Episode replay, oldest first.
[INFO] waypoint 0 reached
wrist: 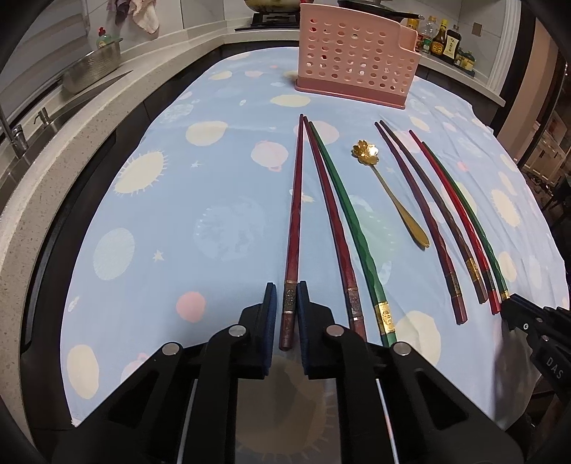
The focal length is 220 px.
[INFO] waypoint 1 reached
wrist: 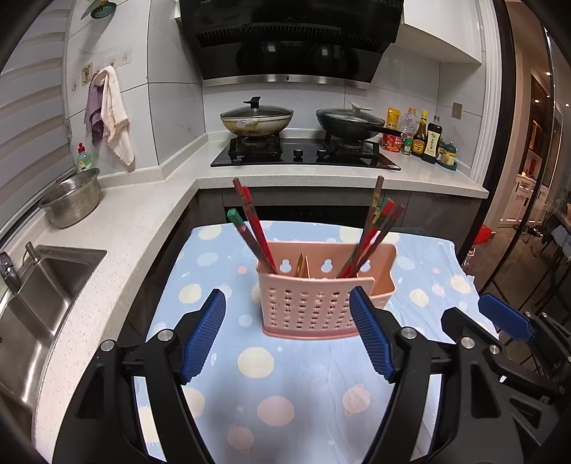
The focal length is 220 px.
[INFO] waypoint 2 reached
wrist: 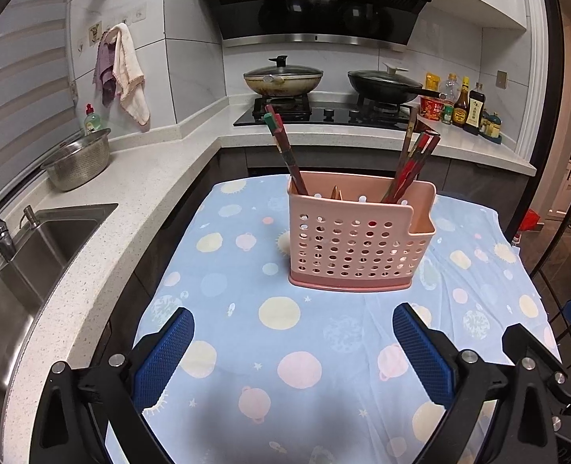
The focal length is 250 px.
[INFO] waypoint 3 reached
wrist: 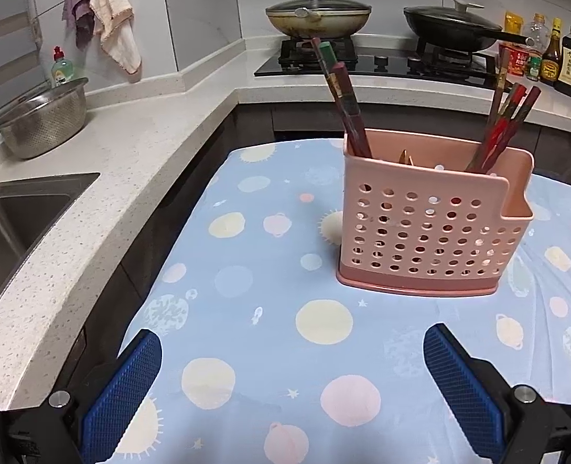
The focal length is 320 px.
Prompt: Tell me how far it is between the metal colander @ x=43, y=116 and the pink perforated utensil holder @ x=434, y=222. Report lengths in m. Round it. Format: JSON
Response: {"result_m": 0.74}

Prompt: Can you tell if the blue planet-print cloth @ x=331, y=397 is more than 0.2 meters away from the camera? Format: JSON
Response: {"result": true}

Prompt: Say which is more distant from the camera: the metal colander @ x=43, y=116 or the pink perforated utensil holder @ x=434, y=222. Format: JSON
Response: {"result": "metal colander"}

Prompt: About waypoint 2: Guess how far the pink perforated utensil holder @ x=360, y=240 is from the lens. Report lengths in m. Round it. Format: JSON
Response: {"result_m": 0.27}

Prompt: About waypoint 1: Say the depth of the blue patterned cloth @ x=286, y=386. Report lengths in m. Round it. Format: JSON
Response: {"result_m": 0.25}

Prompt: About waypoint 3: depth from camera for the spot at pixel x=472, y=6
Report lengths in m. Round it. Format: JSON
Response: {"result_m": 0.62}

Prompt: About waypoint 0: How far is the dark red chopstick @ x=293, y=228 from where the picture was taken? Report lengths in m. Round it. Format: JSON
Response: {"result_m": 0.15}

